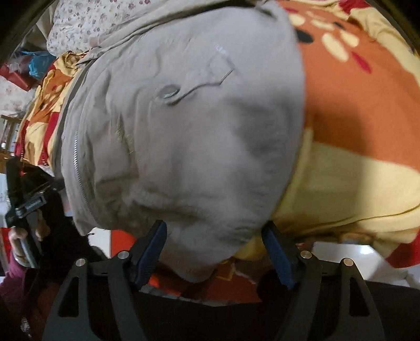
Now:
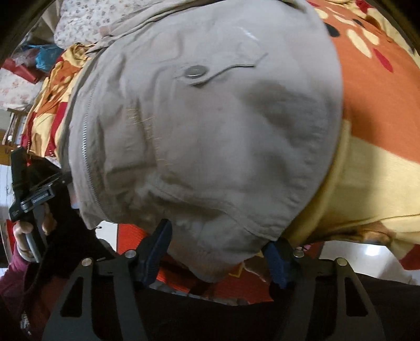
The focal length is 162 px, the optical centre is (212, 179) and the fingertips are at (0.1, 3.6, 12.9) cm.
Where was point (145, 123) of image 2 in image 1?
[127, 138]
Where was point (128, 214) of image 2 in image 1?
[116, 221]
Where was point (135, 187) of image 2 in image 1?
[122, 196]
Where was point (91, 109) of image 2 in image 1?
[81, 124]
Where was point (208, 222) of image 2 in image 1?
[187, 227]
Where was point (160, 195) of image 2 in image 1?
[143, 203]
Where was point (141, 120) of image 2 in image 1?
[124, 135]
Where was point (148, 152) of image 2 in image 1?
[132, 164]
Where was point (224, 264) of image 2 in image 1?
[204, 266]
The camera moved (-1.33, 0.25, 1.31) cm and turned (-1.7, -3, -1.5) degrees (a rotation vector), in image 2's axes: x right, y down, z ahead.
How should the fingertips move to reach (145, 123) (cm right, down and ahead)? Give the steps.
Match in image 1: (127, 138)
Lens distortion: too large to triangulate
Estimated depth: about 11.0 cm
Right of the camera: about -5.1 cm
Down from the camera: about -4.2 cm
Offset = (right, down, depth) - fingertips = (-5.1, -4.2, 11.0) - (0.1, 3.6, 12.9) = (-5.2, -7.8, -1.9) cm
Between the fingers? no
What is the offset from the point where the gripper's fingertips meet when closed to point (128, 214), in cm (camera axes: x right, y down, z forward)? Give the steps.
Match in image 1: (116, 221)
Lens distortion: too large to triangulate
Estimated depth: about 15.8 cm
Right of the camera: about -9.3 cm
Down from the camera: about 3.8 cm
Offset = (right, down, depth) - fingertips = (-9.3, 3.8, 15.8) - (0.1, 3.6, 12.9) = (-9.4, 0.2, 2.9) cm
Between the fingers? no
